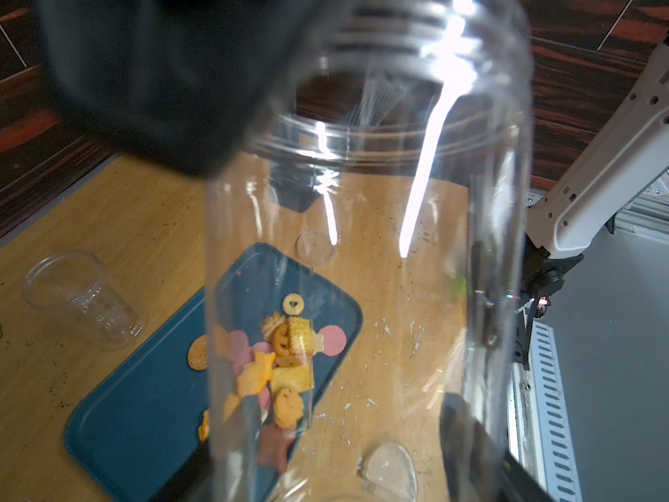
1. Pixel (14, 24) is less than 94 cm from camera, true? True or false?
True.
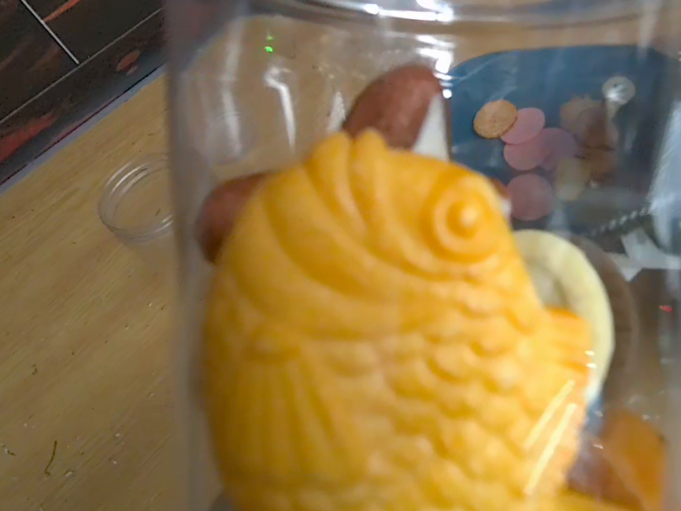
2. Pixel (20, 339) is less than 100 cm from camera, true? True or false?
True.
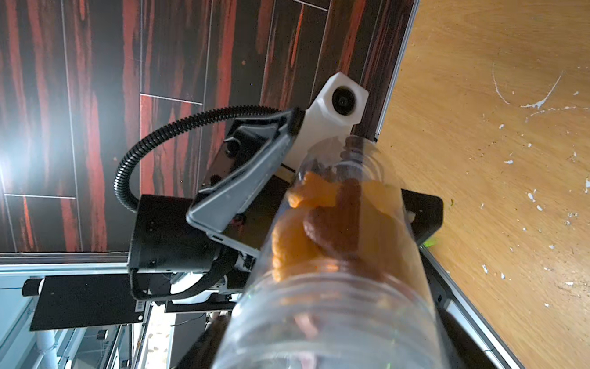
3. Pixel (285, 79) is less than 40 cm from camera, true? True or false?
False.
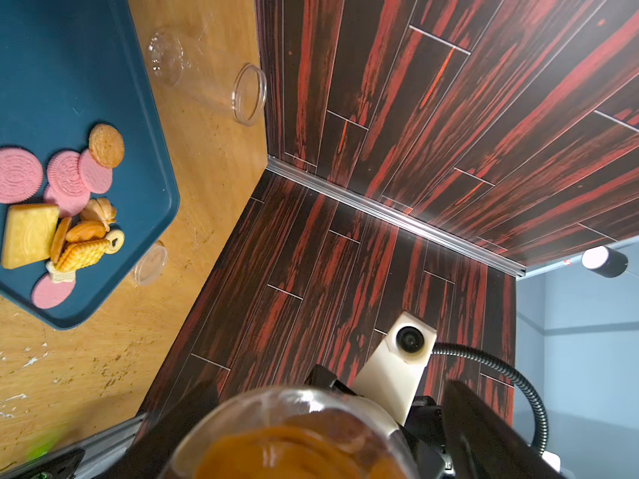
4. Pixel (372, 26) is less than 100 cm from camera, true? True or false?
True.
